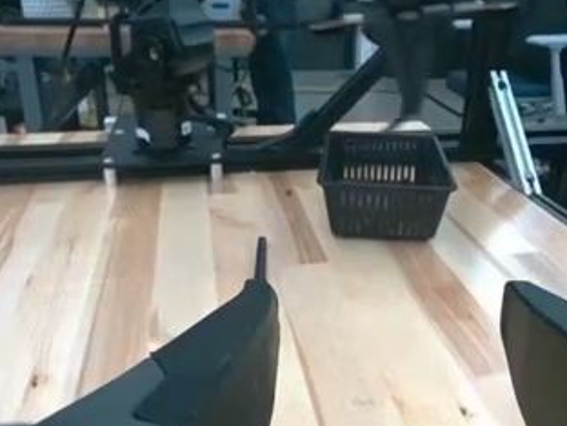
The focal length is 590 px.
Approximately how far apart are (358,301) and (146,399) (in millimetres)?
355

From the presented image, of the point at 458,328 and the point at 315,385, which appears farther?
the point at 458,328

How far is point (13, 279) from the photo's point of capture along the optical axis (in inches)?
17.65

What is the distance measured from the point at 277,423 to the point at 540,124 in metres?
0.610

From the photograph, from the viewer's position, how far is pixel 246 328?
0.276 ft

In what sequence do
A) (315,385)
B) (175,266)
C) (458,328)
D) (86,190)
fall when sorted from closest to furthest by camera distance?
(315,385) → (458,328) → (175,266) → (86,190)

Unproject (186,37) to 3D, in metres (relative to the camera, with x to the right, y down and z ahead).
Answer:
(-0.091, -0.167, 0.570)

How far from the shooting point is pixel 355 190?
47.6 centimetres

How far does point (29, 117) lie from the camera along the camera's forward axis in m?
1.916

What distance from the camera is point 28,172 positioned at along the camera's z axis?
63.1 centimetres

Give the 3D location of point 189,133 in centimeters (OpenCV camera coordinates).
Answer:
(-10.1, -8.7, 65.7)

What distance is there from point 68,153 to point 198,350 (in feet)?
2.087

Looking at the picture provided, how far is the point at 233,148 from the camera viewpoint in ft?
2.174

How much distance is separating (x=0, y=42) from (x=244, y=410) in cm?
193.4

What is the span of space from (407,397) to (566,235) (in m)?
0.268

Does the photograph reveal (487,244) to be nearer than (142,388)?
No

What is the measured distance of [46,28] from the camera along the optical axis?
1.788 m

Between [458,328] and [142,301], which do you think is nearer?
[458,328]

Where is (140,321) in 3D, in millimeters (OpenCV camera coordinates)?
(-91, 70, 394)

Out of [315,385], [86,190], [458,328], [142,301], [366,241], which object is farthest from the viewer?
[86,190]

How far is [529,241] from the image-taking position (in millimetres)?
492

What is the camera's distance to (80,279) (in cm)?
44.6

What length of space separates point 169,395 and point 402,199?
423 mm
